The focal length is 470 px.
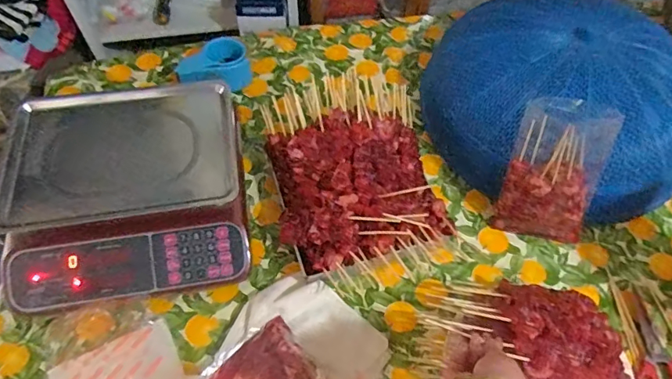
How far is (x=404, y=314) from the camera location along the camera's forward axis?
695 millimetres

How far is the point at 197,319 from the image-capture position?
0.695 m

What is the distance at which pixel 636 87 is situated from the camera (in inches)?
28.35

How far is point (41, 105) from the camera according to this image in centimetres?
74.2

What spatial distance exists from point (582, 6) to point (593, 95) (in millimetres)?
222

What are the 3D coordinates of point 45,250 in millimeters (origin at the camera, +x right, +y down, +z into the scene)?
(-390, 82, 658)

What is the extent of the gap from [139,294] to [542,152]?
2.020 feet

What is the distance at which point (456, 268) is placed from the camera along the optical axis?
72.9 centimetres

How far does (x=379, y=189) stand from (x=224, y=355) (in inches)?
12.05

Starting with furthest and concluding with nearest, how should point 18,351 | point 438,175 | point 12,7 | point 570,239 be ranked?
point 12,7 → point 438,175 → point 570,239 → point 18,351

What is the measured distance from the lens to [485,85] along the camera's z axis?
804 millimetres

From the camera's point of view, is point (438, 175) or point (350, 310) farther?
point (438, 175)

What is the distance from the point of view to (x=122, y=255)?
67.0 centimetres

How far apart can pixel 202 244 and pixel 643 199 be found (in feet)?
2.252

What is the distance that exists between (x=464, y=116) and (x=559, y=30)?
0.675 feet

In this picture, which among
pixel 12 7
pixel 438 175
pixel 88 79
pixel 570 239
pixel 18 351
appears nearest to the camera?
pixel 18 351

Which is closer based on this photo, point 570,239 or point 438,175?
point 570,239

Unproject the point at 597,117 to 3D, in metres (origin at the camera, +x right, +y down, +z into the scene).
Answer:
(0.359, -0.098, 0.631)

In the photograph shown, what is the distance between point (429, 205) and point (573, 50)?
34.1 centimetres

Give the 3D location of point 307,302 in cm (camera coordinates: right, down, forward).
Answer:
(-4.1, 16.3, 68.5)

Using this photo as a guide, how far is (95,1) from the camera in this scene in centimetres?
108.7

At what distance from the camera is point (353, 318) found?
0.665 metres

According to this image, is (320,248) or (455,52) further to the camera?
(455,52)
